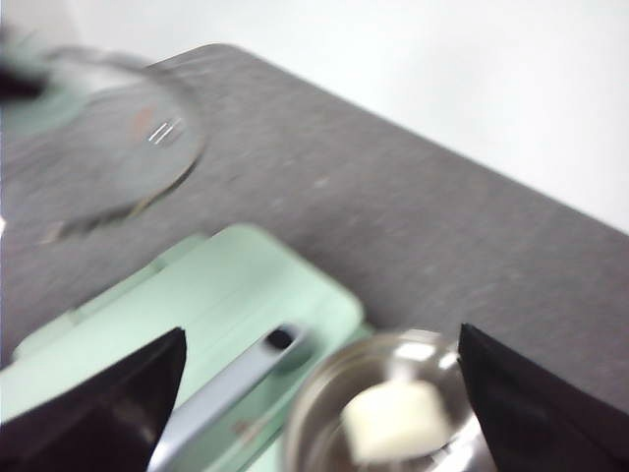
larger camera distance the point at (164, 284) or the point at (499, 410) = point at (164, 284)
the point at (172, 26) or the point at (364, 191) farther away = point at (172, 26)
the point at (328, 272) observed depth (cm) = 50.9
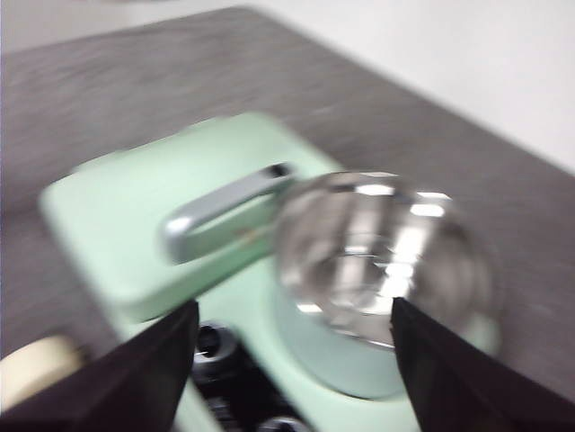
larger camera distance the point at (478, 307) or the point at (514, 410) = point at (478, 307)
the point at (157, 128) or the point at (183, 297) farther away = point at (157, 128)
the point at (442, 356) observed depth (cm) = 8.7
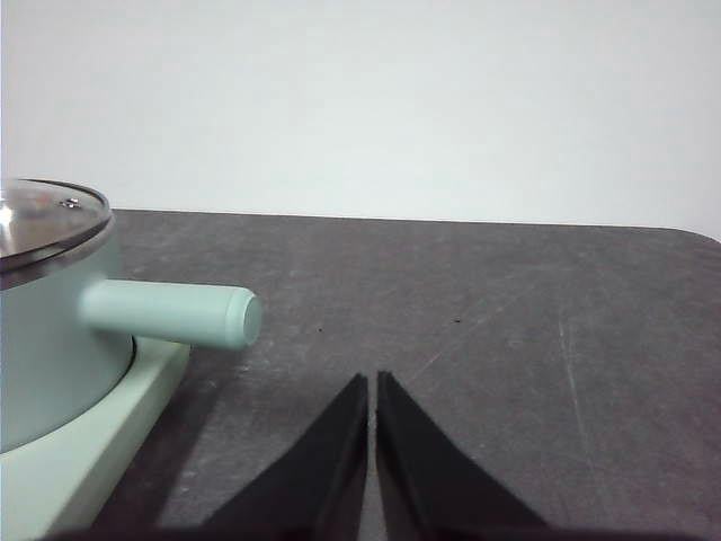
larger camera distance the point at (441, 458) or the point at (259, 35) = point at (259, 35)
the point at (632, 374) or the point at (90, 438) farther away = point at (632, 374)
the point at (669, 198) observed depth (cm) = 72.0
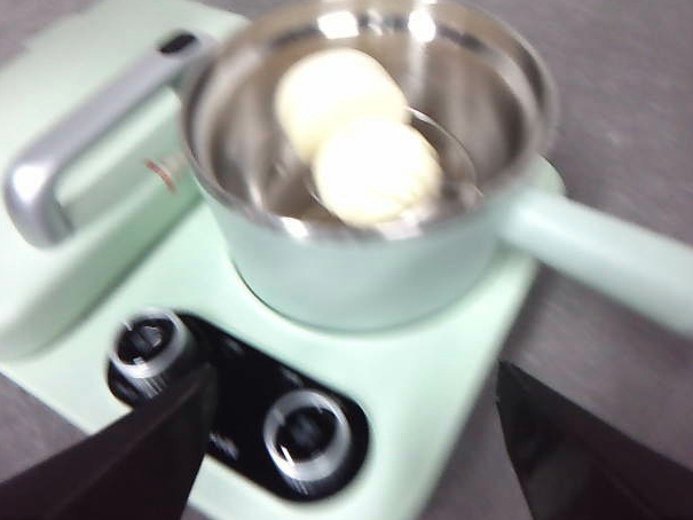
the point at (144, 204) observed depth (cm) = 27.1
